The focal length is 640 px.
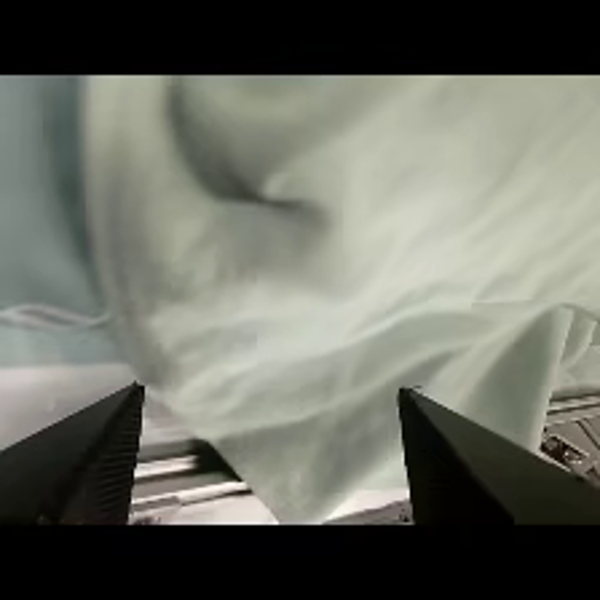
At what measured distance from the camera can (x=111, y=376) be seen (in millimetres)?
189

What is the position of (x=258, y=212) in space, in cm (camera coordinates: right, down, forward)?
(-0.5, -2.5, 16.2)

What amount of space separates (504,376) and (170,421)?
0.15m

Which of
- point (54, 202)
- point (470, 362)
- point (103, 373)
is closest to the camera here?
point (54, 202)

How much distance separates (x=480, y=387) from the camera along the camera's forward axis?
28.8 centimetres

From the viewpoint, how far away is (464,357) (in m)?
0.28

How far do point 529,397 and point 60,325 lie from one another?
20.7 cm

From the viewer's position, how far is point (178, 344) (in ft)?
0.62

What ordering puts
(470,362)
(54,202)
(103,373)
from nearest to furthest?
1. (54,202)
2. (103,373)
3. (470,362)

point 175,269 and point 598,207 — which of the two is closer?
point 175,269

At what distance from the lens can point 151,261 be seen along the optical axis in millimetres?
160

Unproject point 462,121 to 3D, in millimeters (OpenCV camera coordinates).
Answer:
(47, -49, 167)

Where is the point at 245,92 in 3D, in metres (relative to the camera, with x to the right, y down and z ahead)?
(-0.007, -0.046, 0.135)

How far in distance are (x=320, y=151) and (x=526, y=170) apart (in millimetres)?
76

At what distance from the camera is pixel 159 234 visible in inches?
6.08

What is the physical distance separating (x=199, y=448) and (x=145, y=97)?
0.15 m

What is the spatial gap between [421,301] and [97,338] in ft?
0.38

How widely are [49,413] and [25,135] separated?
96 millimetres

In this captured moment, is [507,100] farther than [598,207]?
No

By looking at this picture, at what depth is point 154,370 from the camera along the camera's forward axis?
195mm

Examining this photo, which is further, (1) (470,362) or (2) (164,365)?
(1) (470,362)

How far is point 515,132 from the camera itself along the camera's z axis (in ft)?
0.59

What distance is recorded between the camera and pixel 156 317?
177 mm
